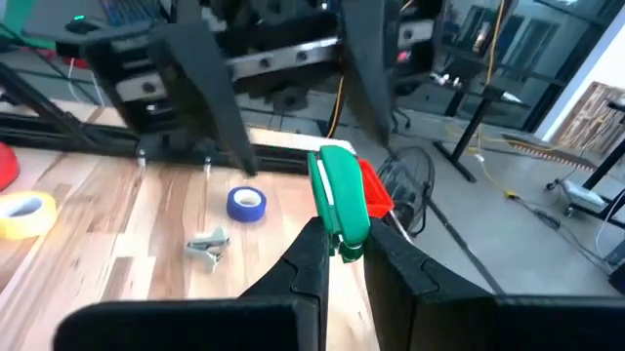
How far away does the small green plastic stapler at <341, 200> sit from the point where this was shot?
~10.1 cm
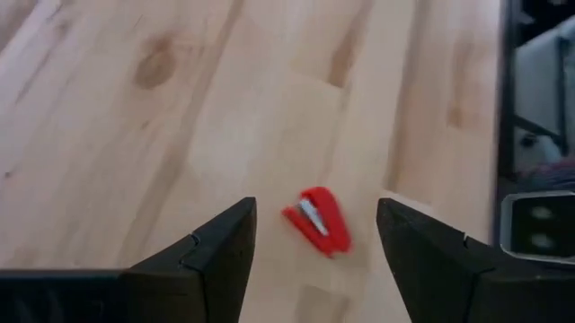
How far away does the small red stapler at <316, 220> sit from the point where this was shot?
~16.3 cm
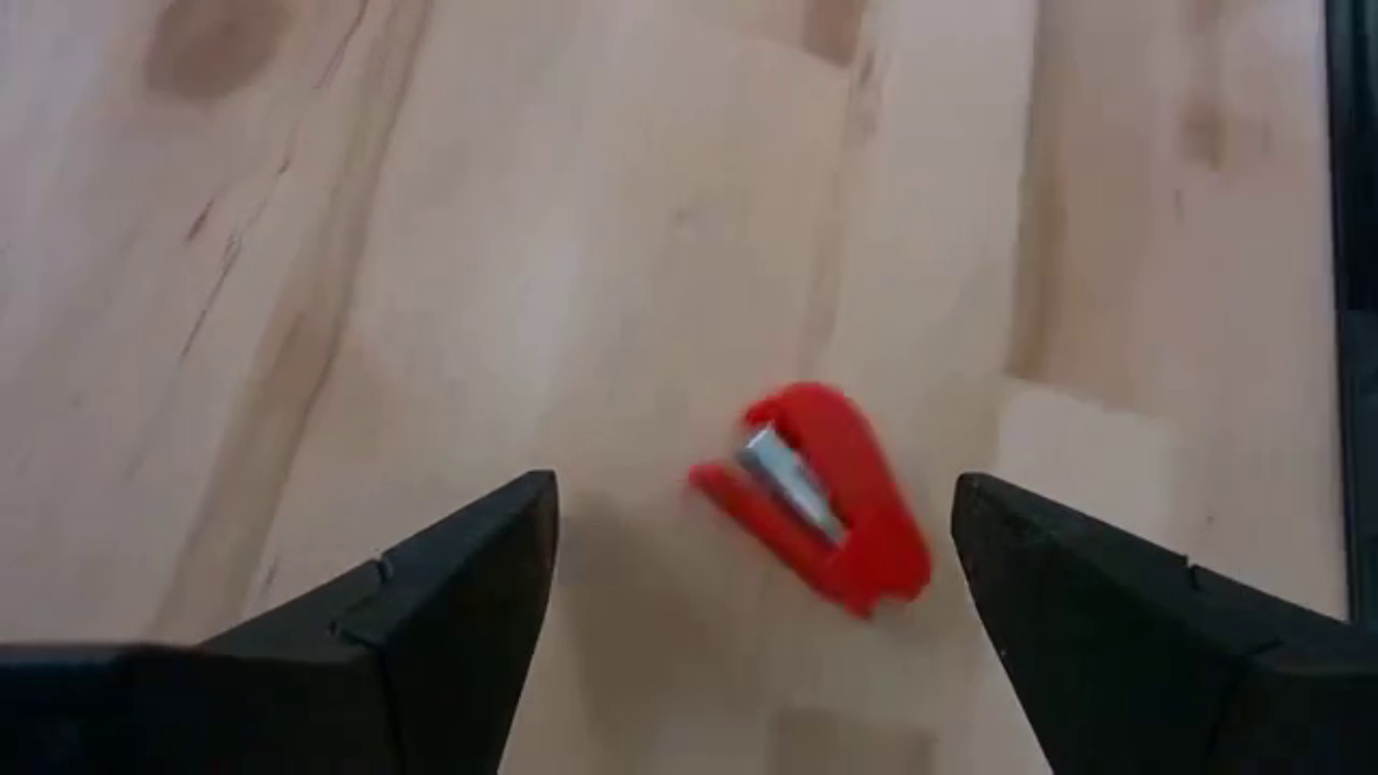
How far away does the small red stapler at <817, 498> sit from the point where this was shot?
~11.6 cm
